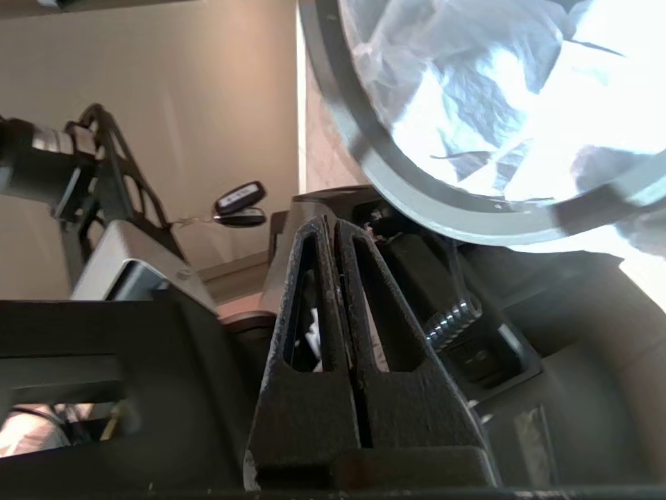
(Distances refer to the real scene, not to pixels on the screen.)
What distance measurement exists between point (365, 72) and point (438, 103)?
0.053 m

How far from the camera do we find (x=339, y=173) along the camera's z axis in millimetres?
998

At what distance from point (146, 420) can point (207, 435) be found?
1.79 inches

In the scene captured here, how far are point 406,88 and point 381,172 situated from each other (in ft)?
0.162

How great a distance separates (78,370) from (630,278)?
494 millimetres

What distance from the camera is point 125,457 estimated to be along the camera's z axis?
26.4cm

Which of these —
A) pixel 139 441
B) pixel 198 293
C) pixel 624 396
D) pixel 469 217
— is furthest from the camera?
pixel 624 396

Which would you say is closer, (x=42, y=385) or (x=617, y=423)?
(x=42, y=385)

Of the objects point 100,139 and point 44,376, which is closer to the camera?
point 44,376

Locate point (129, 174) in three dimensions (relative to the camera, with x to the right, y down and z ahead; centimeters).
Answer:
(-22.8, -8.4, 48.5)

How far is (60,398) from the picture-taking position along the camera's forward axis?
0.302 metres

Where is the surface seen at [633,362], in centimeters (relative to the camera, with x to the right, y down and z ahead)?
(30.0, 11.3, 47.3)

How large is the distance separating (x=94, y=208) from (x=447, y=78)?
1.349ft

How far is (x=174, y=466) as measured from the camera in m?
0.280

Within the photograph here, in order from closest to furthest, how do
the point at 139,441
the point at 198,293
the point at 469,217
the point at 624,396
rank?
the point at 469,217
the point at 139,441
the point at 198,293
the point at 624,396

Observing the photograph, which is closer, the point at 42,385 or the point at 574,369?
the point at 42,385

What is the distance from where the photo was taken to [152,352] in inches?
12.82

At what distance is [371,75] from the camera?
0.275 metres

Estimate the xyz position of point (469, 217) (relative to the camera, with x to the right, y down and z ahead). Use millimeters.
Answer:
(65, -16, 223)

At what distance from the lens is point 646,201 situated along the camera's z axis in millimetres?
160

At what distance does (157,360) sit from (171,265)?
11.1 cm

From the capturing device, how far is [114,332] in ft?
1.031

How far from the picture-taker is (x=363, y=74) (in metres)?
0.279
